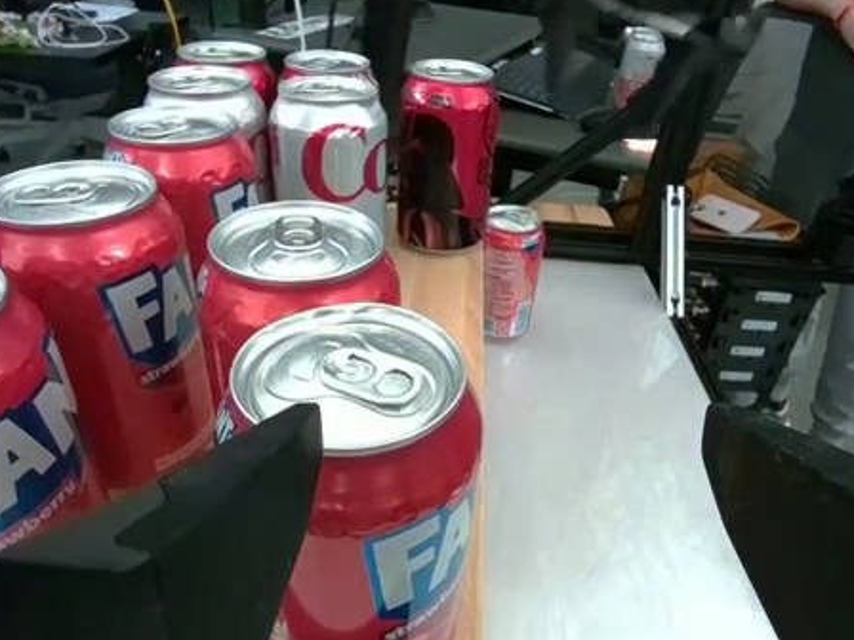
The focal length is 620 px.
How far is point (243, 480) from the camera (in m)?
0.077
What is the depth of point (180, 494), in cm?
7.2
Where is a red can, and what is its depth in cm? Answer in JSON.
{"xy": [448, 105], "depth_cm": 38.1}
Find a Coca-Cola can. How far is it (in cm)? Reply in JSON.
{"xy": [328, 117], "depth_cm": 32.3}
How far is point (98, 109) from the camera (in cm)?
316.4
